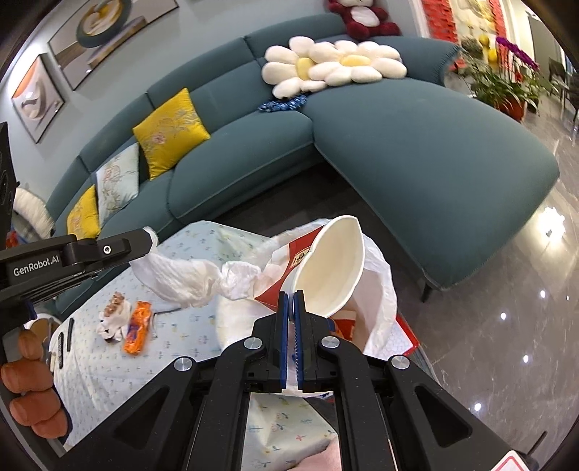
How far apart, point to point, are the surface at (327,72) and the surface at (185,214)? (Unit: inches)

39.8 in

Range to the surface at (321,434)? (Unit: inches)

9.7 in

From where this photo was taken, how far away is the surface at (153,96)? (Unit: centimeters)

99.9 cm

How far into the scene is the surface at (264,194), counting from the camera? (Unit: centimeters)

125.0 cm

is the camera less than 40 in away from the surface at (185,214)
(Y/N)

Y

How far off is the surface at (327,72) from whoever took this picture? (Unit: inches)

36.4 in

